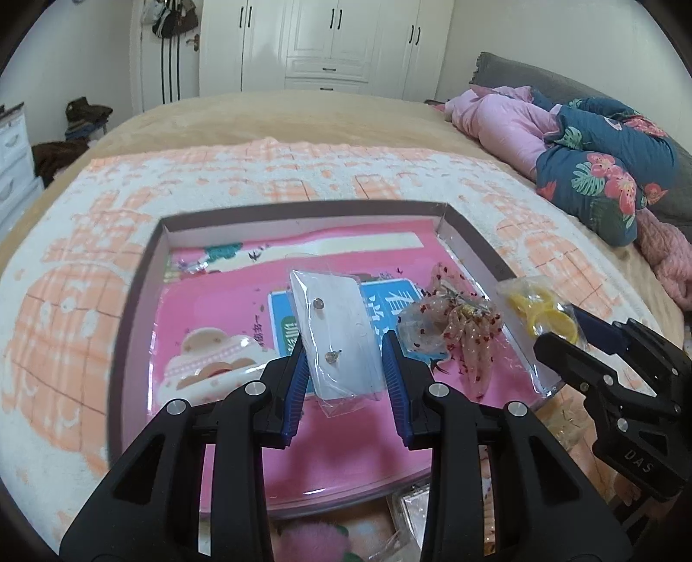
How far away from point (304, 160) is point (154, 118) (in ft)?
2.759

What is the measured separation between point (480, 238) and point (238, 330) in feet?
0.773

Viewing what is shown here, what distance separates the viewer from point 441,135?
75.3 cm

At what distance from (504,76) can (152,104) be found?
11.085ft

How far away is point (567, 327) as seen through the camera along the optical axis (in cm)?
12.1

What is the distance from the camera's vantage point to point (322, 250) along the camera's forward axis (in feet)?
0.801

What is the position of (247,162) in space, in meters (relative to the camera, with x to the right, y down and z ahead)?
(-0.151, -0.175, 0.368)

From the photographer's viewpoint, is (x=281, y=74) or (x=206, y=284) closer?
(x=206, y=284)

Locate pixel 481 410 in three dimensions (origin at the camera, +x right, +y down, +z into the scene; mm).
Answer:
(42, 42, 67)

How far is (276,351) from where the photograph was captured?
0.546 ft

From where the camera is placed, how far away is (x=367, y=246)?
0.258 metres

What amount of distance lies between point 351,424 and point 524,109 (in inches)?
38.37

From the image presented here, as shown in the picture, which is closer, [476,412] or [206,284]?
[476,412]

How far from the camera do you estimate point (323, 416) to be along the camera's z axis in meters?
0.141

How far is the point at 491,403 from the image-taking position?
0.509 feet

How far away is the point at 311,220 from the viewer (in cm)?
24.9

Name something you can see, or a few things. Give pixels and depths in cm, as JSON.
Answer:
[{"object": "bagged earring card", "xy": [335, 335], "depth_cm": 11.4}, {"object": "pink tray", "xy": [129, 311], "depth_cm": 13.1}]

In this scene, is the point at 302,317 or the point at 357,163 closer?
the point at 302,317
